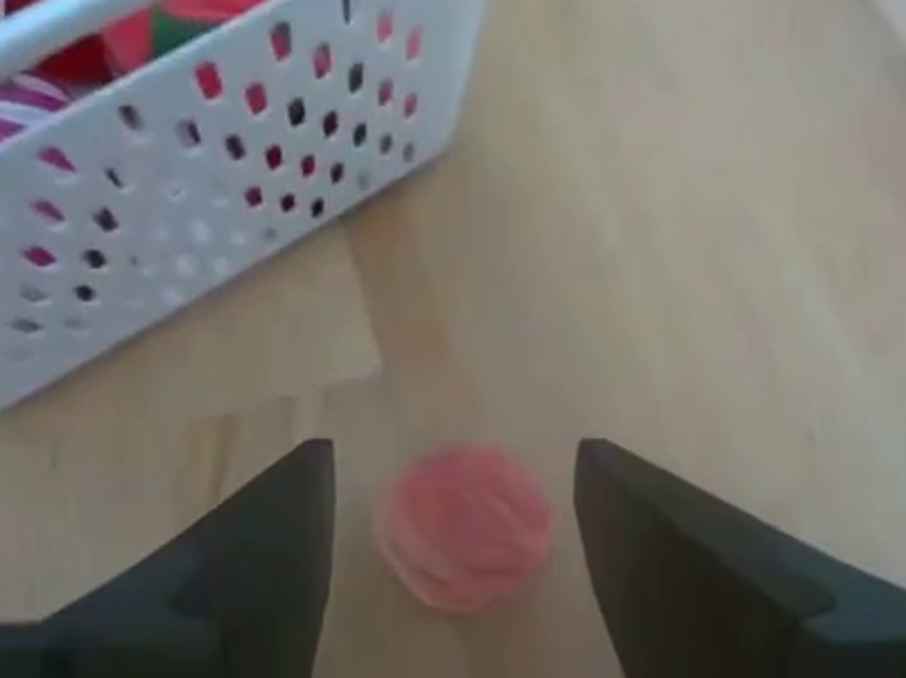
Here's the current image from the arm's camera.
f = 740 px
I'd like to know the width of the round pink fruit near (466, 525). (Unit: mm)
31 mm
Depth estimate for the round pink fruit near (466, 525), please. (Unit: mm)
137 mm
